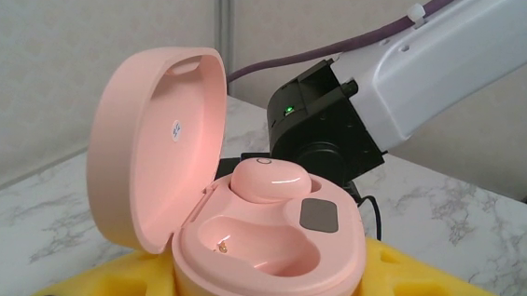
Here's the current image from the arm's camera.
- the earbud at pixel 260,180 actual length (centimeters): 2.1
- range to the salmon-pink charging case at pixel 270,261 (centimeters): 7.5
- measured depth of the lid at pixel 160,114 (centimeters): 8.1
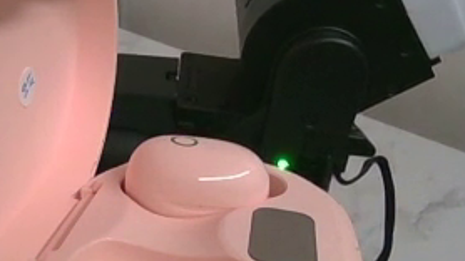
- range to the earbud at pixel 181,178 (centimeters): 9.1
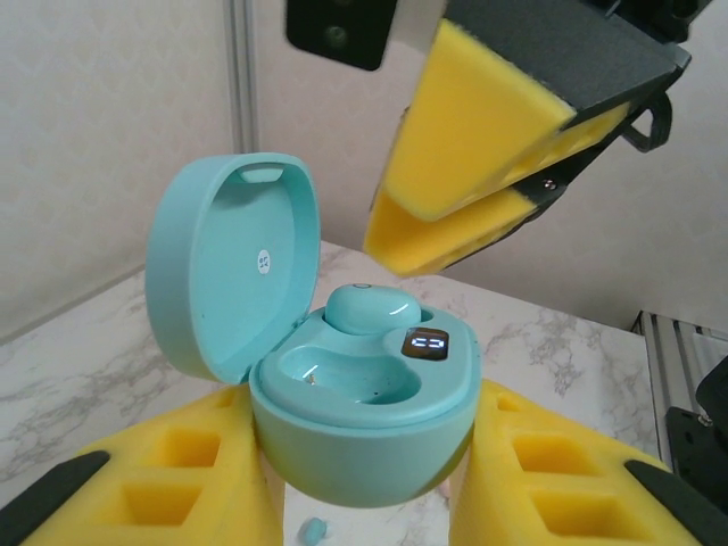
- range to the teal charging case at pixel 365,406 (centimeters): 6.4
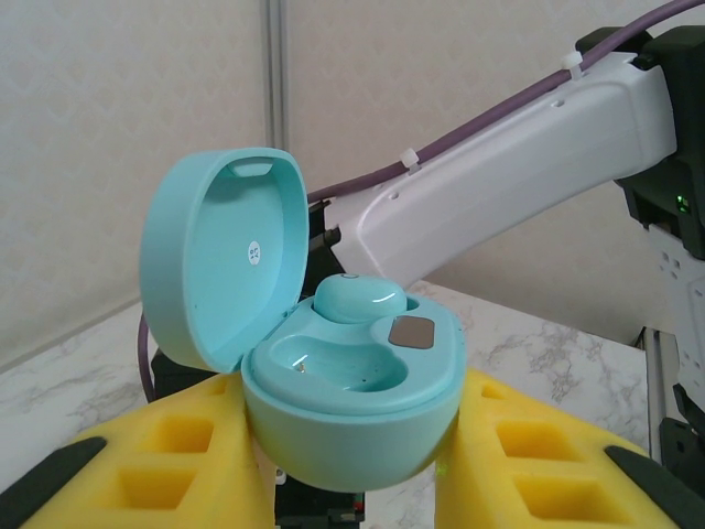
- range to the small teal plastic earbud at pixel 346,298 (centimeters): 9.6
